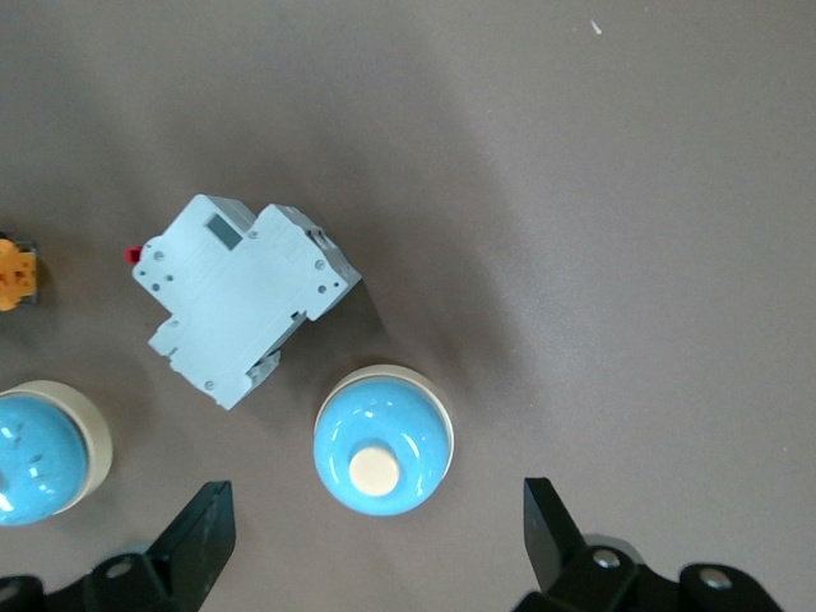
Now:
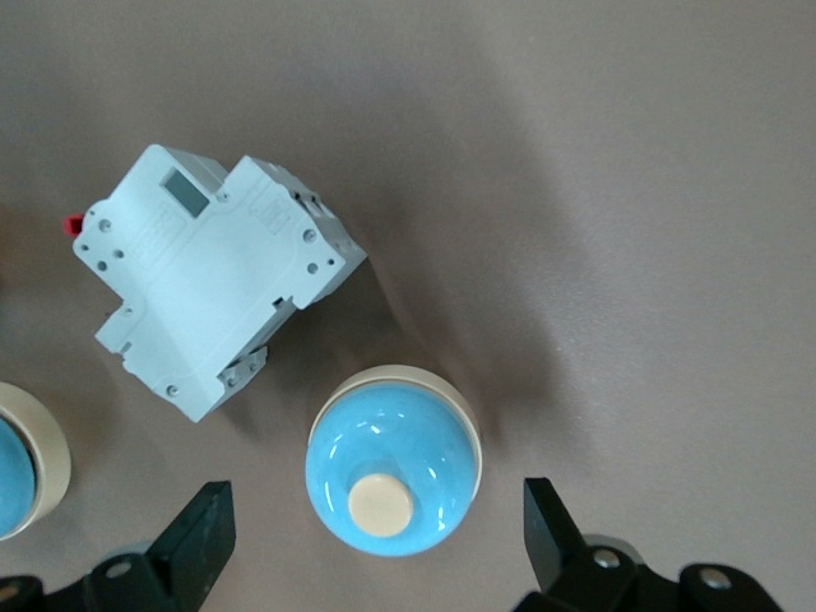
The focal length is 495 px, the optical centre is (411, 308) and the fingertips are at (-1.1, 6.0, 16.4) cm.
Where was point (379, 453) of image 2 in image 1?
[373, 433]
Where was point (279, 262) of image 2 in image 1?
[296, 284]
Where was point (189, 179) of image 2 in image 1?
[226, 221]
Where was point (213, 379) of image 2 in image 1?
[242, 375]
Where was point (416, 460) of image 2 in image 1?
[401, 438]
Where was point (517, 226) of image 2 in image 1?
[480, 246]
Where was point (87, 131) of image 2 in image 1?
[134, 177]
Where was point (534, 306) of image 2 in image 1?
[495, 309]
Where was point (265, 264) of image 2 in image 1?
[285, 286]
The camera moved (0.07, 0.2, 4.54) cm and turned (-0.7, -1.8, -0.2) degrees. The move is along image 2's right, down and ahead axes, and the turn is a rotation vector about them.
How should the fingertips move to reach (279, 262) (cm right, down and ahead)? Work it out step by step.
In image 1: (296, 284)
Lens distortion: small
Corrected for the turn = (296, 284) rotated by (0.7, 1.8, 0.2) degrees = (312, 278)
Shift in x = 312 - 279 = 33 px
Pixels from centre = 312 - 411 = -99 px
Depth = (focal length * move right - pixels from centre * move ahead) / shift = (495 * 0.07 - (-99) * 4.54) / 33 = (34.65 - (-449.46)) / 33 = 484.11 / 33 = 14.7 cm
Right of the camera = (x - centre x) * depth / focal length = (279 - 411) * 14.7 / 495 = -3.9 cm
Down from the camera = (y - centre y) * depth / focal length = (262 - 308) * 14.7 / 495 = -1.4 cm
From the fingertips = (right, down, depth) - fingertips = (-3.9, -1.4, 14.7) - (-1.1, 6.0, 16.4) = (-2.8, -7.4, -1.7) cm
Between the fingers? no
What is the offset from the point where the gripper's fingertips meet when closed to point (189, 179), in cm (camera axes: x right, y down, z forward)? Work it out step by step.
In image 1: (226, 221)
Lens distortion: small
Corrected for the turn = (226, 221) rotated by (0.7, 1.8, 0.2) degrees = (243, 215)
Shift in x = 243 - 189 = 54 px
Pixels from centre = 243 - 411 = -168 px
Depth = (focal length * move right - pixels from centre * move ahead) / shift = (495 * 0.07 - (-168) * 4.54) / 54 = (34.65 - (-762.72)) / 54 = 797.37 / 54 = 14.8 cm
Right of the camera = (x - centre x) * depth / focal length = (189 - 411) * 14.8 / 495 = -6.6 cm
Down from the camera = (y - centre y) * depth / focal length = (179 - 308) * 14.8 / 495 = -3.9 cm
From the fingertips = (right, down, depth) - fingertips = (-6.6, -3.9, 14.8) - (-1.1, 6.0, 16.4) = (-5.5, -9.9, -1.6) cm
Between the fingers? no
